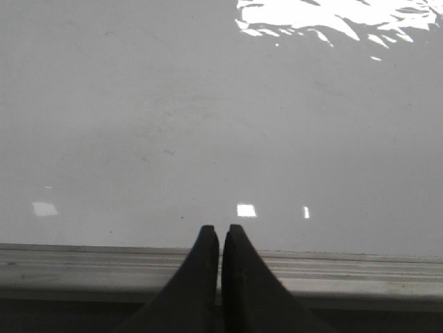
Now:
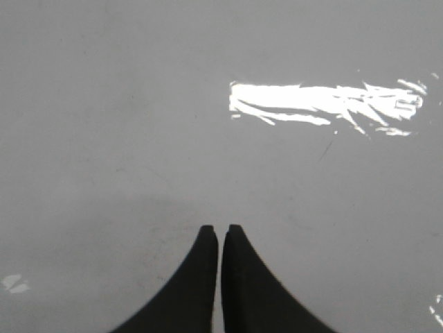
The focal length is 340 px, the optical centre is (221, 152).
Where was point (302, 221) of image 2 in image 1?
[330, 91]
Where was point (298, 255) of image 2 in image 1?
[325, 130]
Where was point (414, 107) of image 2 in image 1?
out of view
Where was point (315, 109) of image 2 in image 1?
out of view
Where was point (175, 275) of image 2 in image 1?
on the gripper
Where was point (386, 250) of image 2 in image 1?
[430, 121]
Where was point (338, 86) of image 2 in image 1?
out of view
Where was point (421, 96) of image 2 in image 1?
out of view
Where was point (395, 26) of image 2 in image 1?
out of view
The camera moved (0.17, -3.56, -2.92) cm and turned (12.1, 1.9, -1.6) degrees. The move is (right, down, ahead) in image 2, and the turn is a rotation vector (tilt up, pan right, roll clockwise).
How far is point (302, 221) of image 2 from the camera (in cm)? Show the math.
Same point in image 1: (330, 91)
Lens distortion: small
Without the rotation = (330, 91) rotated by (-12.1, -1.9, 1.6) degrees = (317, 167)
Disparity in y = 167 - 221 = -54 px
Pixels from centre = 167 - 152 = 15 px
Depth = (focal length * move down - pixels from centre * move ahead) / disparity = (340 * (-3.56) - 15 * (-2.92)) / (-54) = (-1210.4 - (-43.8)) / (-54) = -1166.6 / (-54) = 21.6 cm
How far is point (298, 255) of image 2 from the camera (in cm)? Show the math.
Same point in image 1: (325, 130)
Lens distortion: small
Without the rotation = (325, 130) rotated by (-12.1, -1.9, 1.6) degrees = (313, 205)
Disparity in y = 205 - 255 = -50 px
Pixels from centre = 205 - 152 = 53 px
Depth = (focal length * move down - pixels from centre * move ahead) / disparity = (340 * (-3.56) - 53 * (-2.92)) / (-50) = (-1210.4 - (-154.76)) / (-50) = -1055.64 / (-50) = 21.1 cm
